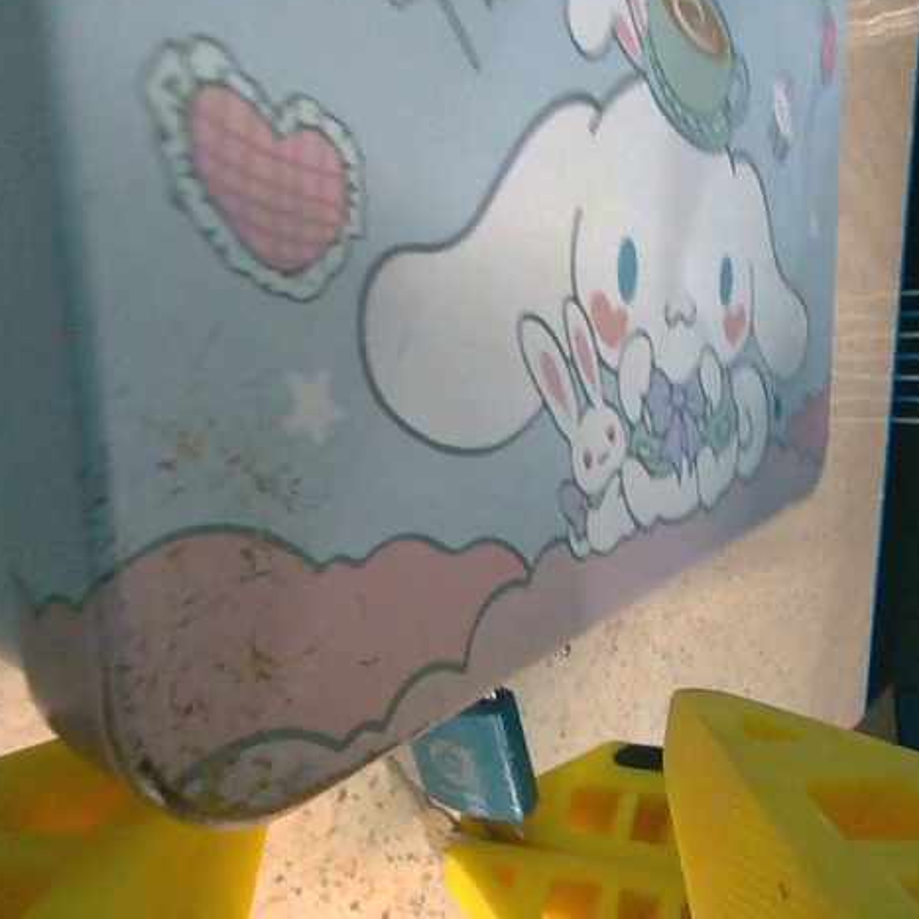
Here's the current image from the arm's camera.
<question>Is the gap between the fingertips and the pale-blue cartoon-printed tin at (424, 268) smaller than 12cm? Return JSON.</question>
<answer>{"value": true}</answer>
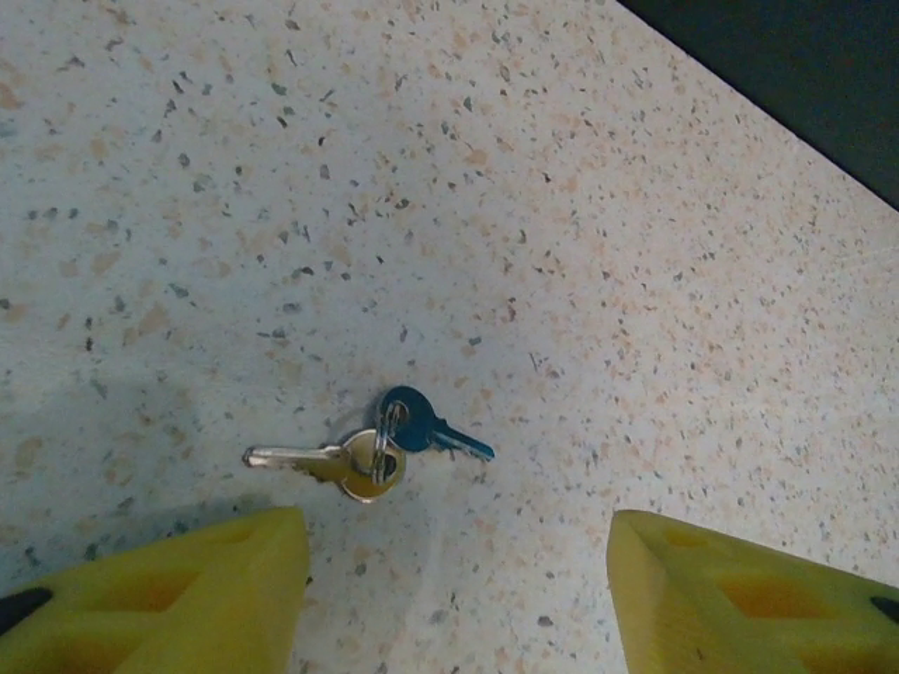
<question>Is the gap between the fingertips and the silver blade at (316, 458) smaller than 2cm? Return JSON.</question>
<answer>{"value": false}</answer>
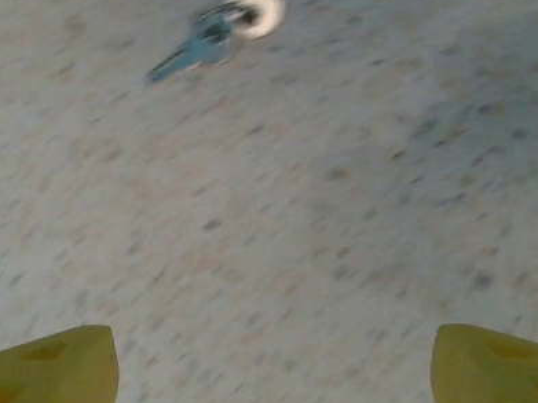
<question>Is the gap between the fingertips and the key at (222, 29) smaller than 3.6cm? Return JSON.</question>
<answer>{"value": false}</answer>
